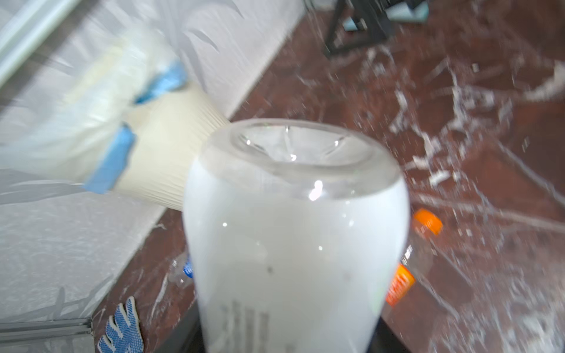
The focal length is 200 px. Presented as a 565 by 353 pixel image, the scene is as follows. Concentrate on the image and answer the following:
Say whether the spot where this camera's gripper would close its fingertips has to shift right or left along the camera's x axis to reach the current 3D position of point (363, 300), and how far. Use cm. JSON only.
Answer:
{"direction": "right", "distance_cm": 3.1}

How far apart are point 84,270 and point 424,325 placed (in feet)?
2.56

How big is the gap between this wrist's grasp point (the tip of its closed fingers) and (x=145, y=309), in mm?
551

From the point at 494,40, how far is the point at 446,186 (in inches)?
10.64

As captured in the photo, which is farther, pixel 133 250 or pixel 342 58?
pixel 133 250

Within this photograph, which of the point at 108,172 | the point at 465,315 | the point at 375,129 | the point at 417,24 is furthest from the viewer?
the point at 417,24

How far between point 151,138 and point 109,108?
5.9 centimetres

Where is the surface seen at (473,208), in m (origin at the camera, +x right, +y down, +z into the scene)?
(0.255, 0.040, 0.263)

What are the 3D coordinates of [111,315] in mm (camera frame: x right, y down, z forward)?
(-445, 341, 518)

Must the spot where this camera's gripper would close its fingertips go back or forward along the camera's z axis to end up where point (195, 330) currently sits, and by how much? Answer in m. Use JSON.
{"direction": "back", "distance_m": 0.030}

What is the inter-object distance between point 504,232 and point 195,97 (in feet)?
1.55

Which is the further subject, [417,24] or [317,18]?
[317,18]

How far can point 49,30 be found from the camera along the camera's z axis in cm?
36.4

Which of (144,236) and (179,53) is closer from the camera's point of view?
(179,53)

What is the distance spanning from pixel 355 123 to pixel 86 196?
0.66 metres

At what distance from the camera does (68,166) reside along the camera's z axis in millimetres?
245

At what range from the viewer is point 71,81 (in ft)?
1.35

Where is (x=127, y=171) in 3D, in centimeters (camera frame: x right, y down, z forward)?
(-22.3, -0.6, 28.8)

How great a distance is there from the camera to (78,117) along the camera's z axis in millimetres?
221

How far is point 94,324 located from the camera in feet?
1.76

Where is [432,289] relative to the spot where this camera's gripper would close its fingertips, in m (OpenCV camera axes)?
(0.191, 0.083, 0.156)

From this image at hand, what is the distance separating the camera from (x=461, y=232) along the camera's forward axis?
0.26m

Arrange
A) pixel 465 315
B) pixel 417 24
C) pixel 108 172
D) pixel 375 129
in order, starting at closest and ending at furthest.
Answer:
pixel 465 315 → pixel 108 172 → pixel 375 129 → pixel 417 24

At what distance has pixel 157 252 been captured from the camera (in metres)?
0.53

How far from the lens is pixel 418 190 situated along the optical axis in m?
0.30

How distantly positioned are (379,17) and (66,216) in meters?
0.72

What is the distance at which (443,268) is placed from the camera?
25.2 centimetres
